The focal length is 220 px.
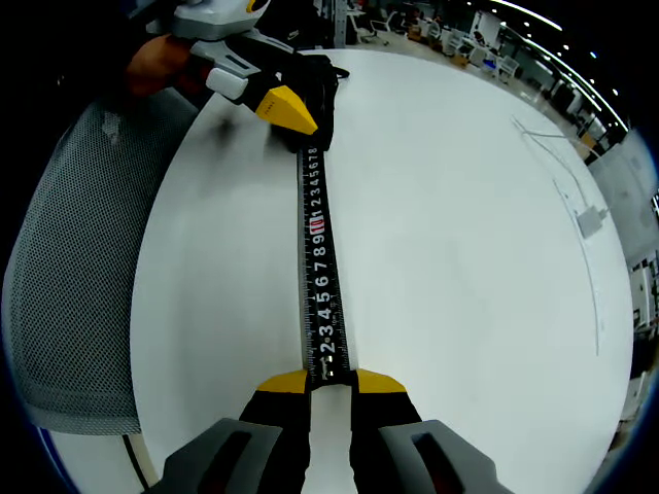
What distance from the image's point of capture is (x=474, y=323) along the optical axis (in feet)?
0.44

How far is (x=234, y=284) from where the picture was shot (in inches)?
5.59

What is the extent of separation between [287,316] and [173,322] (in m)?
0.09

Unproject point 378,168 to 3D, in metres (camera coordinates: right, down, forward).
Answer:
(0.041, -0.083, 0.179)

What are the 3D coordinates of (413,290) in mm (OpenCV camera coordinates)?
(56, 20, 143)

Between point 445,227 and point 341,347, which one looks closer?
point 341,347

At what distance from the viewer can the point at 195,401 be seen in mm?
110

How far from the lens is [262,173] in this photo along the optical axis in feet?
0.58

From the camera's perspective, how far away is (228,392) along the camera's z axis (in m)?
0.12

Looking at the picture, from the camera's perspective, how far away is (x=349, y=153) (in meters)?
0.18

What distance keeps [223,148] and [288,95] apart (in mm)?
105

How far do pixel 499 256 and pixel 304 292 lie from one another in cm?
17.1

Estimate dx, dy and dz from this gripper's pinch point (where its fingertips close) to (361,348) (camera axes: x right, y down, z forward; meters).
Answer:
(0.015, -0.007, 0.004)

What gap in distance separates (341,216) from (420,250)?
0.07 m

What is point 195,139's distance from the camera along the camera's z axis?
0.656ft

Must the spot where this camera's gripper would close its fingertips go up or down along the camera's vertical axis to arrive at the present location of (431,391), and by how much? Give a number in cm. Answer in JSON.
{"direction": "down", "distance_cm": 2.7}

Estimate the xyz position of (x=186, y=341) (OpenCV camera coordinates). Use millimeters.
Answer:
(-106, 58, 126)

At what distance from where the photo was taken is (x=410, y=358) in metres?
0.13

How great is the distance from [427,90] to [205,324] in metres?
0.43

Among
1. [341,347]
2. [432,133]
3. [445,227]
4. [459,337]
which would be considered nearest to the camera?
[341,347]

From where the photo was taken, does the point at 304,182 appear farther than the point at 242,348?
Yes

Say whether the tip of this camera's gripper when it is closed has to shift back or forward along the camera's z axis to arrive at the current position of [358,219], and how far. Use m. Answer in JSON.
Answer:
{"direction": "forward", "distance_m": 0.035}

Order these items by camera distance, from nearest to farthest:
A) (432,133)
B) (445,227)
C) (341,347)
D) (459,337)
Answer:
(341,347) → (459,337) → (445,227) → (432,133)

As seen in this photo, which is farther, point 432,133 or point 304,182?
point 432,133

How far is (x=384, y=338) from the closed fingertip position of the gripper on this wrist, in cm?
3.3

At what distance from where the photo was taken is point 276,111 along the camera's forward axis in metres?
0.14

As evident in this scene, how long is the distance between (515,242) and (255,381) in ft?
0.84
